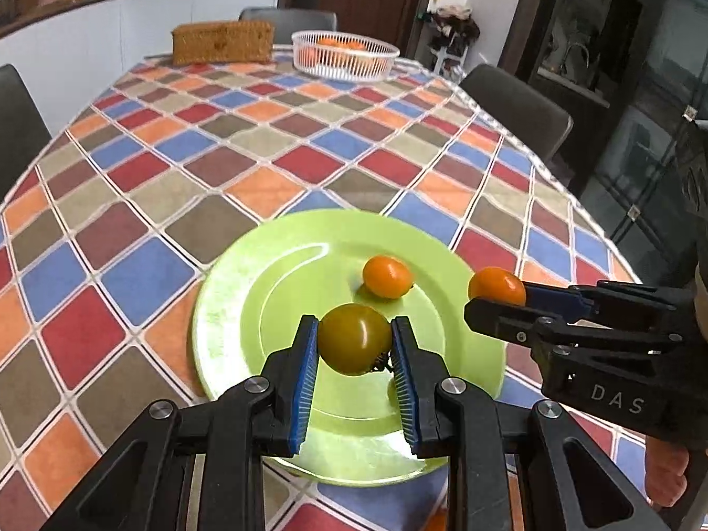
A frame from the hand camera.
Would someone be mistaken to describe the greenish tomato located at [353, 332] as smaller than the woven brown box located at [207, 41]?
No.
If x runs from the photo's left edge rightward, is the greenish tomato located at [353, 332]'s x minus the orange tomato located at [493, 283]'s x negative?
Yes.
